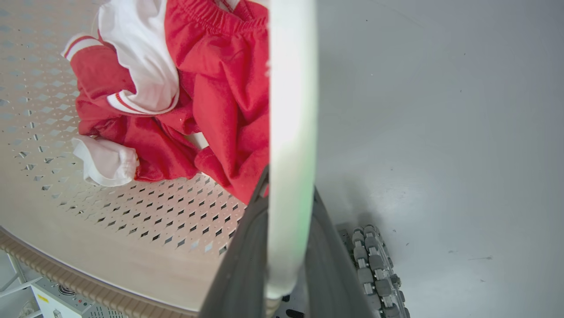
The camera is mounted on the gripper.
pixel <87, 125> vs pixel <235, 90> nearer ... Pixel <235, 90>
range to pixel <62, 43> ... 22.7 cm
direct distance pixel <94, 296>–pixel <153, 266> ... 3.6 cm
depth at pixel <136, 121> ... 22.6 cm
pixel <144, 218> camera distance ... 19.6 cm
